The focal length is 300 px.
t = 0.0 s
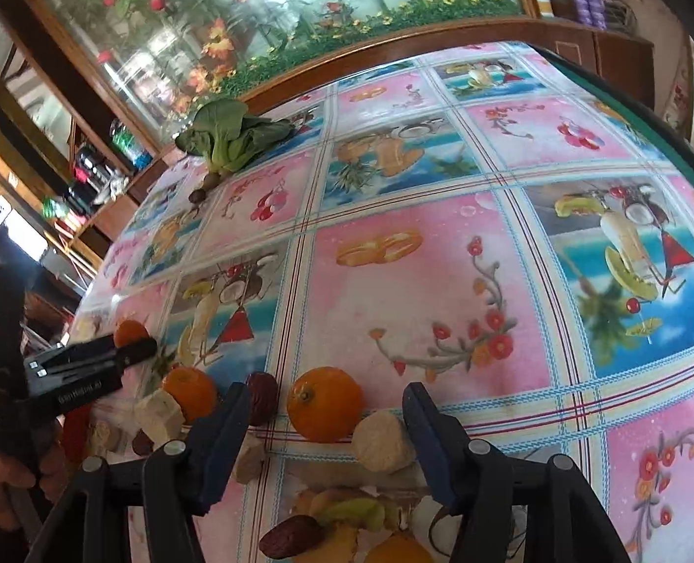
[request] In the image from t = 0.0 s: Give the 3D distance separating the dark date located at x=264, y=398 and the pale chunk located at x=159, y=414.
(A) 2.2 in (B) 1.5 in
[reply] A
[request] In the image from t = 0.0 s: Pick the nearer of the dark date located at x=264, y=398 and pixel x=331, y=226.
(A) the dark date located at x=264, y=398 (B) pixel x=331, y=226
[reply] A
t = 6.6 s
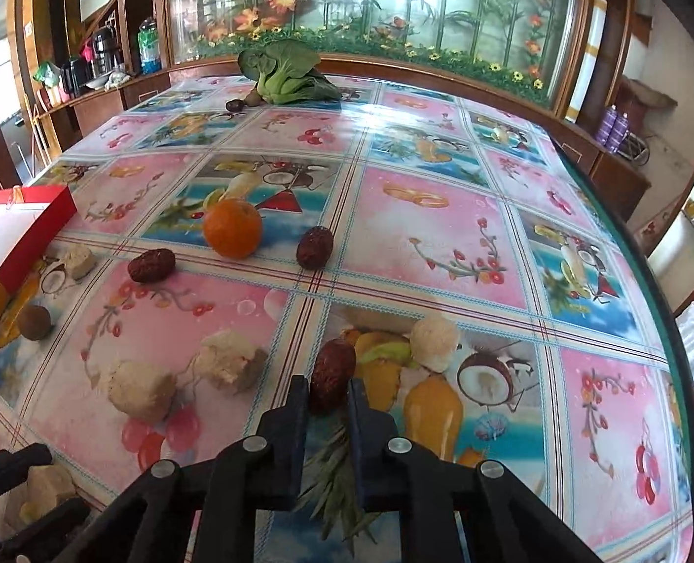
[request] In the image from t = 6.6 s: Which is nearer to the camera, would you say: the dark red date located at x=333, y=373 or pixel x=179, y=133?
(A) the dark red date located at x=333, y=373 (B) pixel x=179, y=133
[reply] A
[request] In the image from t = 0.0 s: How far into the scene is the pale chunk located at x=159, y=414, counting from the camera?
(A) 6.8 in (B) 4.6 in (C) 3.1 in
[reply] B
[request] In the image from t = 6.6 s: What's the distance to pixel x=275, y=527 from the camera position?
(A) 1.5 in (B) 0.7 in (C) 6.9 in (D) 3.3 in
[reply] D
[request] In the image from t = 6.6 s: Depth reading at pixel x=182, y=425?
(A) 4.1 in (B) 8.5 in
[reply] A
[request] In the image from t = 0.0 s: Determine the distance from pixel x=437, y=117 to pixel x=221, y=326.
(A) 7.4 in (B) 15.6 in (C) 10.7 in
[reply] C
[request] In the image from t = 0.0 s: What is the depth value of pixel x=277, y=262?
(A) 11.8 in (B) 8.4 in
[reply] B
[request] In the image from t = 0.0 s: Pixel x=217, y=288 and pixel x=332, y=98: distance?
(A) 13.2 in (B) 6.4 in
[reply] A
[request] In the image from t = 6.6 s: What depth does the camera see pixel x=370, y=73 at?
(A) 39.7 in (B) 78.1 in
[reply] A
